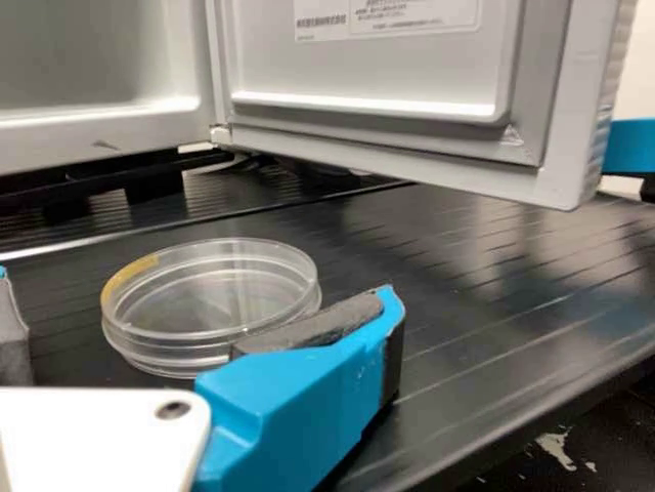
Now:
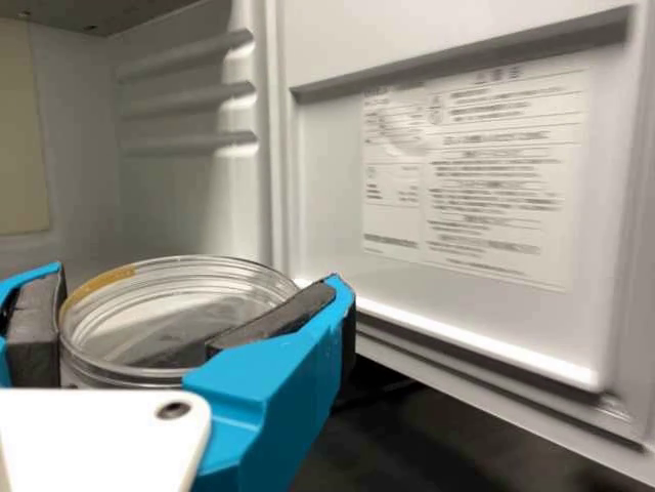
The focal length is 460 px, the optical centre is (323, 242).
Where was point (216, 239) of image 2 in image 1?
[154, 60]
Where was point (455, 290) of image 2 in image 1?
[380, 58]
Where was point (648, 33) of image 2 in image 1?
out of view
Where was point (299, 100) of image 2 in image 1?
out of view
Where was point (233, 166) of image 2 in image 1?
out of view
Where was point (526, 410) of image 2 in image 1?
[437, 164]
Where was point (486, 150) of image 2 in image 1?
out of view
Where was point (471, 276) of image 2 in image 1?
[393, 38]
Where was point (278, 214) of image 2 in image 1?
[215, 21]
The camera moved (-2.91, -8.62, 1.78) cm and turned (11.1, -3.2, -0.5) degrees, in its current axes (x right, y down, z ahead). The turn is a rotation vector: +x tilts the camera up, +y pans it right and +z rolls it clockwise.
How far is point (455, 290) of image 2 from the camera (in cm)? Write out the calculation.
Match in image 1: (380, 58)
Lens distortion: small
Without the rotation = (380, 58) rotated by (-11.1, 3.2, 0.5) degrees = (404, 155)
Shift in y = 155 - 290 = -135 px
Pixels from centre = 155 - 242 = -87 px
Depth = (focal length * move down - pixels from centre * move ahead) / shift = (460 * (-8.62) - (-87) * 1.78) / (-135) = (-3965.2 - (-154.86)) / (-135) = -3810.34 / (-135) = 28.2 cm
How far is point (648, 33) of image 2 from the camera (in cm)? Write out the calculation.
Match in image 1: out of view, so can't triangulate
Estimated depth ~ 19.3 cm
